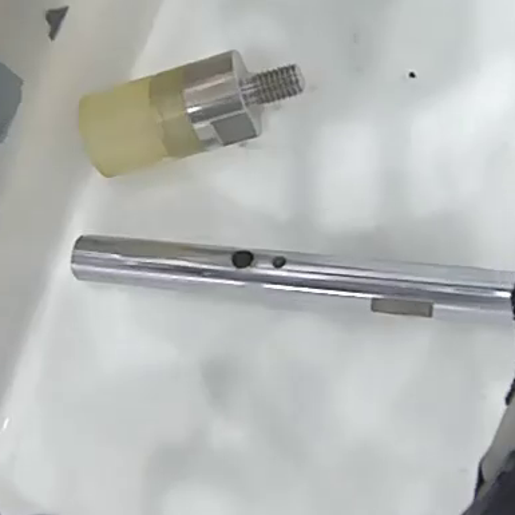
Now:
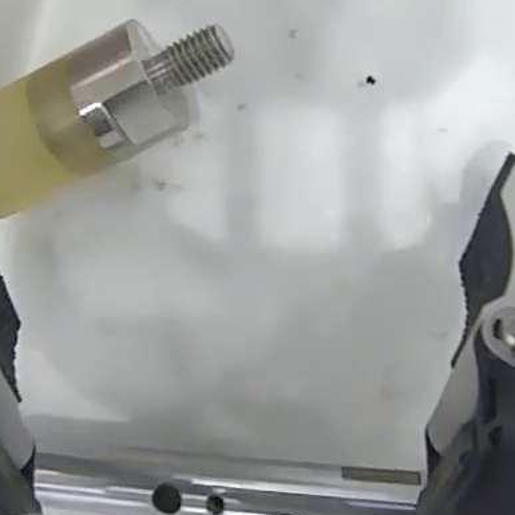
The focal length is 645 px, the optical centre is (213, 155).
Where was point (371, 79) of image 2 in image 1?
[412, 75]
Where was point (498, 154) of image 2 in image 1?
[503, 138]
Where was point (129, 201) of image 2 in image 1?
[220, 152]
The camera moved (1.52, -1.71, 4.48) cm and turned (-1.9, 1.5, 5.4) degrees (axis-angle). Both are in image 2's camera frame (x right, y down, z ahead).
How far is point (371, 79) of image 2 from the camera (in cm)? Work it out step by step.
Same point in image 1: (412, 75)
Lens distortion: small
With the camera's turn undone = (412, 75) rotated by (1.9, -1.5, -5.4) degrees = (385, 36)
Parallax in y = 36 - 79 = -43 px
Pixels from centre = 36 - 155 = -119 px
Depth = (focal length * move down - pixels from centre * move ahead) / parallax = (645 * (-1.71) - (-119) * 4.48) / (-43) = (-1102.95 - (-533.12)) / (-43) = -569.83 / (-43) = 13.3 cm
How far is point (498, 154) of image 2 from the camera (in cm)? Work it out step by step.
Same point in image 1: (503, 138)
Lens distortion: small
With the camera's turn undone = (503, 138) rotated by (1.9, -1.5, -5.4) degrees = (480, 91)
Parallax in y = 91 - 154 = -63 px
Pixels from centre = 91 - 155 = -64 px
Depth = (focal length * move down - pixels from centre * move ahead) / parallax = (645 * (-1.71) - (-64) * 4.48) / (-63) = (-1102.95 - (-286.72)) / (-63) = -816.23 / (-63) = 13.0 cm
